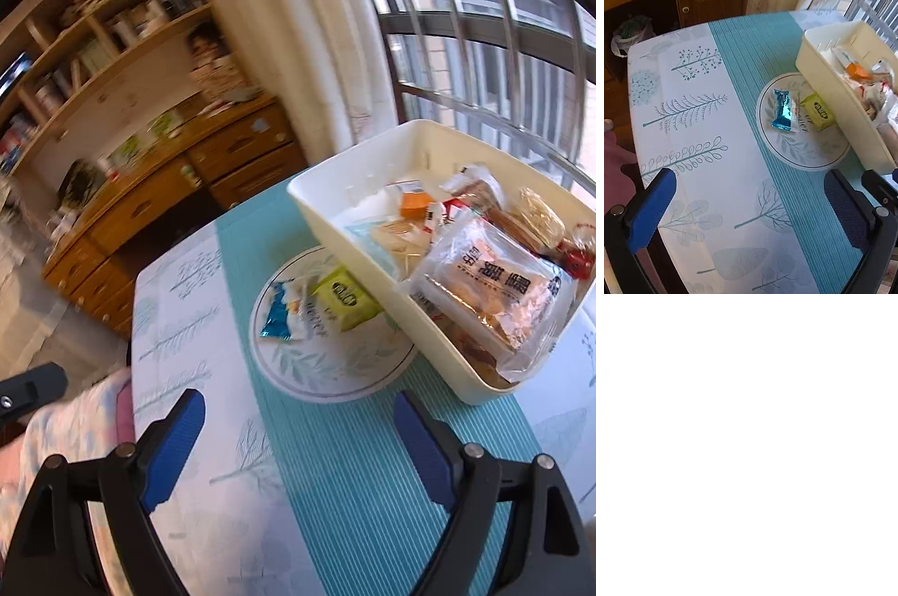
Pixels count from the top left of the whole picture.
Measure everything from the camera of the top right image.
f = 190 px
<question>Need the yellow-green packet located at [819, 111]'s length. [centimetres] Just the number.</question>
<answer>7.3</answer>
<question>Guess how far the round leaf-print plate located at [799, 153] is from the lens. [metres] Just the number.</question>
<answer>0.326</answer>
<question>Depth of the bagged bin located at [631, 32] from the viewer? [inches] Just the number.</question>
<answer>37.9</answer>
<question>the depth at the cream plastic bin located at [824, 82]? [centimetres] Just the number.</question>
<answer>33.3</answer>
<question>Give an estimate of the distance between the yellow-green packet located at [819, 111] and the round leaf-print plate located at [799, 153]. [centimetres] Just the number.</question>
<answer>9.0</answer>
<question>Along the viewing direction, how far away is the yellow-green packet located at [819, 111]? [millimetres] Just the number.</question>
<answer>346</answer>
